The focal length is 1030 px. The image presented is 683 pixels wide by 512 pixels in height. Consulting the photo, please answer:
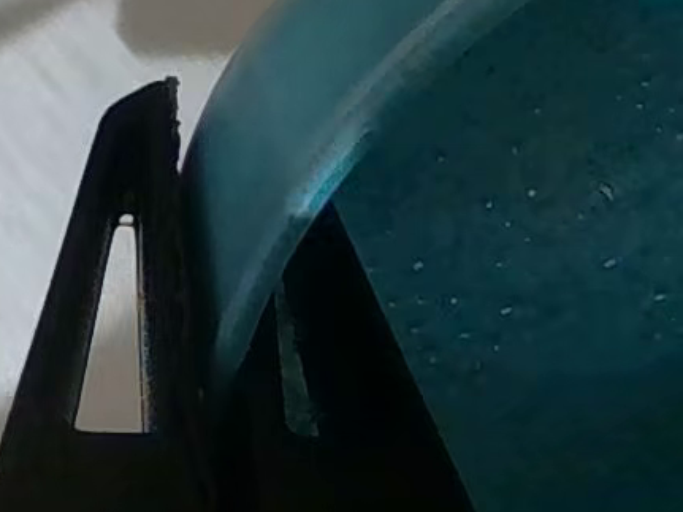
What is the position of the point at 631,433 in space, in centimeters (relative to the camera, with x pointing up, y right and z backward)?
(-2.7, 4.3, -17.9)

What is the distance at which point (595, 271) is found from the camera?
170 mm

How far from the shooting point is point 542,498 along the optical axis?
0.178 m

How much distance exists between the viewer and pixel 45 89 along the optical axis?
29.3 cm

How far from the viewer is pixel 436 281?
0.162 meters

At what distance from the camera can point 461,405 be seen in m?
0.171

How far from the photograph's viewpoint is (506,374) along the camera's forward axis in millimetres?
171

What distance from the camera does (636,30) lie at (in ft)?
0.496

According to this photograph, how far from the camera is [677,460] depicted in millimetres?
181

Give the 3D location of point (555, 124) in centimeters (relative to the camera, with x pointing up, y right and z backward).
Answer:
(1.9, 2.9, -15.6)

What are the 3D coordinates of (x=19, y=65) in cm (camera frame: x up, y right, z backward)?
(5.6, -9.3, -29.0)

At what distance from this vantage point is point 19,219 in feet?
0.978
